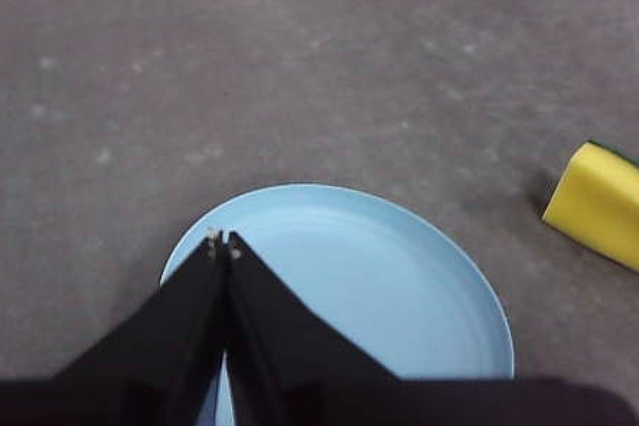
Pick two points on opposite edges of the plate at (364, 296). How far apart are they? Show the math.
Actual span ≈ 19.4 cm
Edge pixels: (205, 214), (510, 334)
Apparent span = √((510 - 205)² + (334 - 214)²) = 328 px
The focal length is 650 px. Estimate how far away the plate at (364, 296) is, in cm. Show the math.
Distance = focal length × actual span / apparent span = 650 × 19.4 / 328 = 38.4 cm
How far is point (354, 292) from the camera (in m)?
0.419
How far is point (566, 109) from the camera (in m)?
0.602
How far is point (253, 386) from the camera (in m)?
0.091
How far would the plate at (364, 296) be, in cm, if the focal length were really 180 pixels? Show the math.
Distance = focal length × actual span / apparent span = 180 × 19.4 / 328 = 10.6 cm
